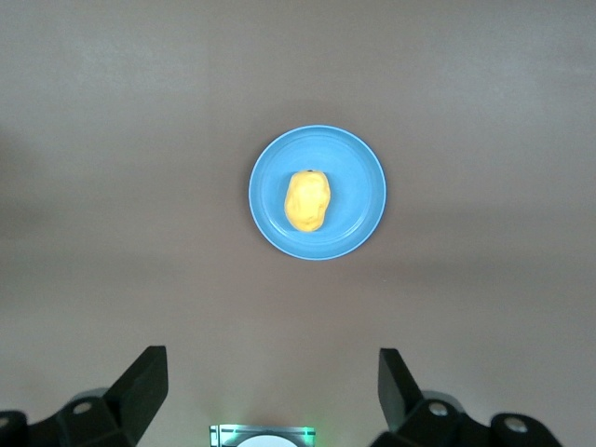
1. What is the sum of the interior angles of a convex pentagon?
The interior angles of a convex pentagon sum to 540 degrees.
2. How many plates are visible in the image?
There is one plate.
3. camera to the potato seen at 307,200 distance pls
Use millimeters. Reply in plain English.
The depth is 505 millimetres.
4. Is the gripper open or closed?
The gripper is open.
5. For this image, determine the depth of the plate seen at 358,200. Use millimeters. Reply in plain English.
That's 543 millimetres.
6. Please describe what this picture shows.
The picture shows a rounded yellow object resting on a blue plate on a plain greyish-brown surface, with parts of a black gripper visible at the bottom edge.
